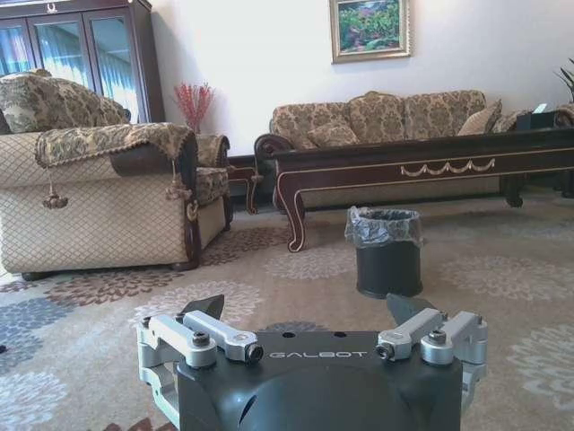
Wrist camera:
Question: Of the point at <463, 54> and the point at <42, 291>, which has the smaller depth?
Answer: point at <42, 291>

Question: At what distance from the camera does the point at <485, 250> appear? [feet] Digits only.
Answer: 5.1

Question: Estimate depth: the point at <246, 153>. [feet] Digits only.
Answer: 12.4

